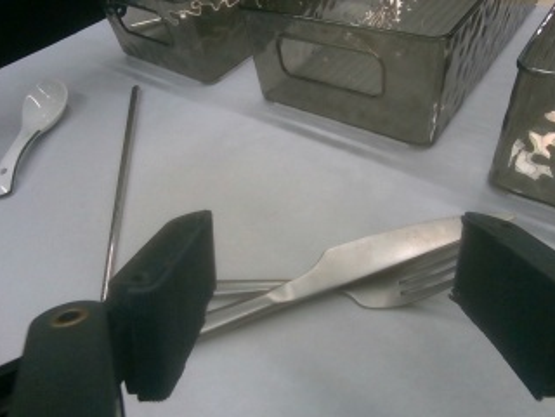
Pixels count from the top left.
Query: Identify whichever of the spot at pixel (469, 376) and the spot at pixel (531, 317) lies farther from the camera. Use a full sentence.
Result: Of the spot at pixel (469, 376) and the spot at pixel (531, 317), the one with the larger depth is the spot at pixel (469, 376).
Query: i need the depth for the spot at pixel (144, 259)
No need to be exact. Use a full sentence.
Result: The depth at the spot at pixel (144, 259) is 77 millimetres.
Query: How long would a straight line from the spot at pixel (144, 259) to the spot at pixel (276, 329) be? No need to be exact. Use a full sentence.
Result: The estimated distance from the spot at pixel (276, 329) to the spot at pixel (144, 259) is 122 millimetres.
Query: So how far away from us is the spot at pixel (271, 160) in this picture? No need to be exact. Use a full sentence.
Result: Relative to the camera, the spot at pixel (271, 160) sits at a depth of 269 millimetres.
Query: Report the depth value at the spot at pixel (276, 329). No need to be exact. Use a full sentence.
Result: From the lens, the spot at pixel (276, 329) is about 186 millimetres away.
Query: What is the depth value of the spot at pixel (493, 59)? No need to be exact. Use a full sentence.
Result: The z-distance from the camera to the spot at pixel (493, 59) is 292 millimetres.
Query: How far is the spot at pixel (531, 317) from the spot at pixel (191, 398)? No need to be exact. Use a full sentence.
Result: The 3D distance between the spot at pixel (531, 317) and the spot at pixel (191, 398) comes to 150 millimetres.
